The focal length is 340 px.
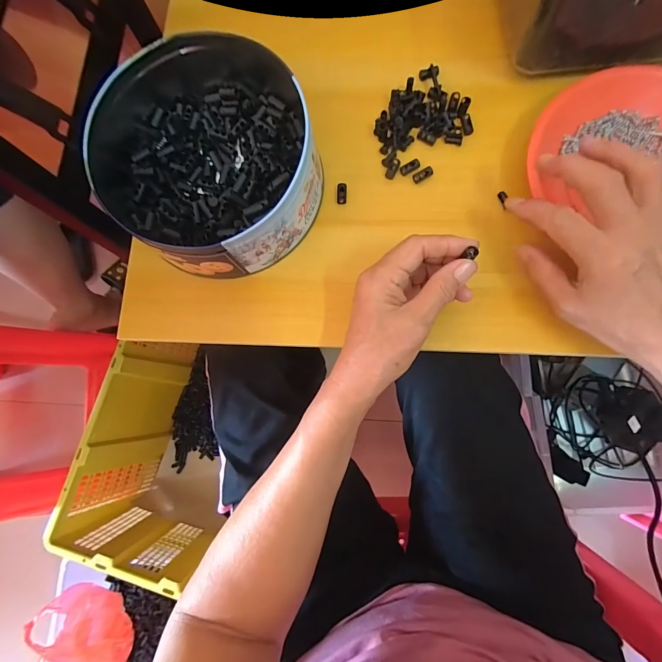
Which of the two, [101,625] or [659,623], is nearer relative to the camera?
[659,623]

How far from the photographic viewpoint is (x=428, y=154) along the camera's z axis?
33.0cm

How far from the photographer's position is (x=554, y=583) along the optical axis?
1.096 ft

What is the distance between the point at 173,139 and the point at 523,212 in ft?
1.074

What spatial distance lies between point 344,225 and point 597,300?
0.213 m

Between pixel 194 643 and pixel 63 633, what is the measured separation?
66.8cm

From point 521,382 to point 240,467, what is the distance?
1.234 ft

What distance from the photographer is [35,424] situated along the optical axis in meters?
0.987

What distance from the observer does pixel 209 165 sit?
0.335 metres

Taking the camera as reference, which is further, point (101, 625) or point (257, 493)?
point (101, 625)

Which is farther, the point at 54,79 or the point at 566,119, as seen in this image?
the point at 54,79

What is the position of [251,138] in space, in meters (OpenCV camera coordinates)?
(-0.078, -0.189, 0.334)

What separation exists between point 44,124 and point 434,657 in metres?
0.651

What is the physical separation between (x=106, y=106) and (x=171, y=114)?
61mm

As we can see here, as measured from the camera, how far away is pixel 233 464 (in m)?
0.354

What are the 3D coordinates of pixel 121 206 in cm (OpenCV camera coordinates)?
(-19.2, -11.5, 31.2)

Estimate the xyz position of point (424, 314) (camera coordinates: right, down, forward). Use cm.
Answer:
(6.6, -1.2, 24.0)

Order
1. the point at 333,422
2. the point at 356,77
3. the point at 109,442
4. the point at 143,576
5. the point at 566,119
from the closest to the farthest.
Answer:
the point at 333,422 → the point at 566,119 → the point at 356,77 → the point at 143,576 → the point at 109,442

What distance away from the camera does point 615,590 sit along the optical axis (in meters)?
0.359

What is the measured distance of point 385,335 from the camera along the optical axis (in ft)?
0.796

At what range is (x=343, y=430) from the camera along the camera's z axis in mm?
263

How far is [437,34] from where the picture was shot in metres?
0.346

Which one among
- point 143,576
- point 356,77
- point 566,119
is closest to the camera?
point 566,119
